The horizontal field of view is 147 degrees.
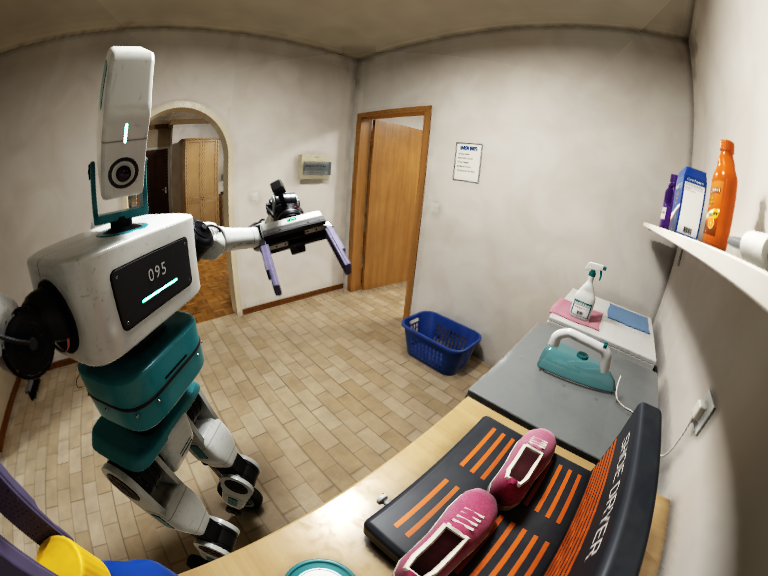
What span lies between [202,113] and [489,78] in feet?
7.266

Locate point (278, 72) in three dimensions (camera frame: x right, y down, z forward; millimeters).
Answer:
(-934, -1907, 2067)

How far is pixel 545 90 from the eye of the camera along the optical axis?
1.462 meters

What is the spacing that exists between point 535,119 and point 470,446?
1.966 m

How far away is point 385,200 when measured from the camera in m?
3.206

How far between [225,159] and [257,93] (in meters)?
0.638

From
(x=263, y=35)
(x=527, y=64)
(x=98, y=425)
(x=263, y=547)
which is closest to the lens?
(x=263, y=547)

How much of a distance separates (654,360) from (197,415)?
166.4 cm

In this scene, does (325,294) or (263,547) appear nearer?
(263,547)

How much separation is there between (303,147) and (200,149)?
4.150m

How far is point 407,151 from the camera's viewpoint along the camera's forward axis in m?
3.149

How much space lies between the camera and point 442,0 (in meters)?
1.263

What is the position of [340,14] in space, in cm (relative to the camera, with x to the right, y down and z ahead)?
(-31.9, -200.5, 154.0)

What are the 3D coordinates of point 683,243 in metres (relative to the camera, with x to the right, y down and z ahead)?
(0.479, -0.071, 0.306)

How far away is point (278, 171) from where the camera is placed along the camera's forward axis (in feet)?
8.101

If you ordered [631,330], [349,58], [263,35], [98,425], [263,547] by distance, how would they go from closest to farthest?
[263,547] → [98,425] → [631,330] → [263,35] → [349,58]

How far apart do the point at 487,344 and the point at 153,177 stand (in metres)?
7.424

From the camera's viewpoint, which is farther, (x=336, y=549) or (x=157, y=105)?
(x=157, y=105)

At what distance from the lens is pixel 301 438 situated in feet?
4.836

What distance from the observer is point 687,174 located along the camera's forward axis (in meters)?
0.577

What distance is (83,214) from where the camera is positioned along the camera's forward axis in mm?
1367

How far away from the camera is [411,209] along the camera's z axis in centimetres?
349.9

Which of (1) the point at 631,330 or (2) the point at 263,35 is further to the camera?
(2) the point at 263,35
